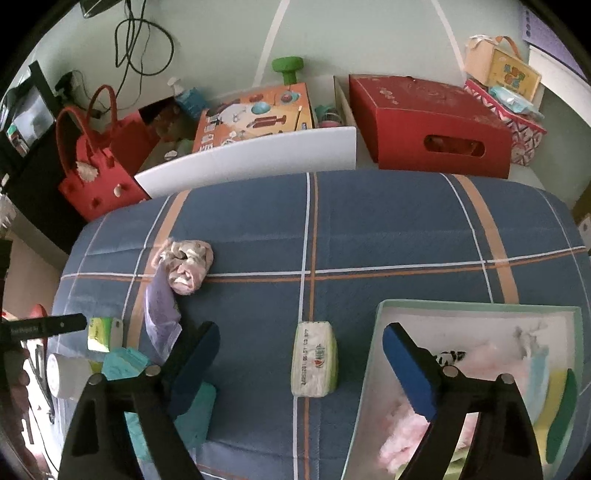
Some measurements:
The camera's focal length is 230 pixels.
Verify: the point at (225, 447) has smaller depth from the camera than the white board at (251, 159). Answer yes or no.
Yes
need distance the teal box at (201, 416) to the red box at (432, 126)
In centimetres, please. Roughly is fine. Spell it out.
Fifty centimetres
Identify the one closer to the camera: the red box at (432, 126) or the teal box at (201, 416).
The teal box
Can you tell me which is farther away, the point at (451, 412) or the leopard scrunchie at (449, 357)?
The leopard scrunchie at (449, 357)
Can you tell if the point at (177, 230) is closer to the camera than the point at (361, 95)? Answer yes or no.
Yes
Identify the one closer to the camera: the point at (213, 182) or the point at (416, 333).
The point at (416, 333)
